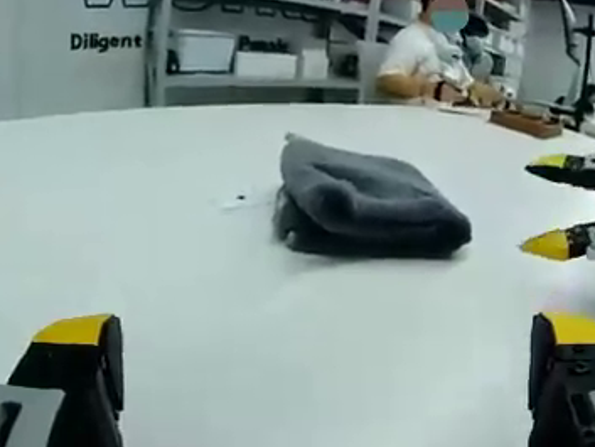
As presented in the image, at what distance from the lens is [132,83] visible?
2.217 meters

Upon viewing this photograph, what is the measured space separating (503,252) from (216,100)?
2588mm

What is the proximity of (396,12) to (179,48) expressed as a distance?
1907 millimetres

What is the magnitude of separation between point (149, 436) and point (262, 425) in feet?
0.208

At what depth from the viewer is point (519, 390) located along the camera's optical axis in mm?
193

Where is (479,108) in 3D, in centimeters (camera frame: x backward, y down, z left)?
(-155.5, -55.1, -91.4)

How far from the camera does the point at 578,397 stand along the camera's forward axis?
0.064m

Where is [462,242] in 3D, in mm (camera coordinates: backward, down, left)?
(-340, 24, -168)

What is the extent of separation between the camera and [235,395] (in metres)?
0.195

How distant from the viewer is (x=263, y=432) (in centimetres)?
17.4

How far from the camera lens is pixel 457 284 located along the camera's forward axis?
30.9 cm

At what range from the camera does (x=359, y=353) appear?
23.4 cm

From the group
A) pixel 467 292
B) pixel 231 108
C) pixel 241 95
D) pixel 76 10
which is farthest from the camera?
pixel 241 95

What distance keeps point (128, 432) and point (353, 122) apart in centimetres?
89.6

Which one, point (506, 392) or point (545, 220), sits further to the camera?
point (545, 220)

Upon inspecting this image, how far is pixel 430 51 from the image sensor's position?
1.412 m

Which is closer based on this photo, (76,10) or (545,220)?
(545,220)

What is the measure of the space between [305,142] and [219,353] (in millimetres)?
285

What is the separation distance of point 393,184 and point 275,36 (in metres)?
2.744

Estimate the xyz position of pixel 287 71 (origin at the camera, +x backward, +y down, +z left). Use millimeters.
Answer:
(-2443, -1101, 85)

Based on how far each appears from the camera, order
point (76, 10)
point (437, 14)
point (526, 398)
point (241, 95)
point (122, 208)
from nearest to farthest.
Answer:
point (526, 398) < point (122, 208) < point (437, 14) < point (76, 10) < point (241, 95)

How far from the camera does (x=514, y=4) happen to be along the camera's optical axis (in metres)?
3.640

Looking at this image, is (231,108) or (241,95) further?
(241,95)
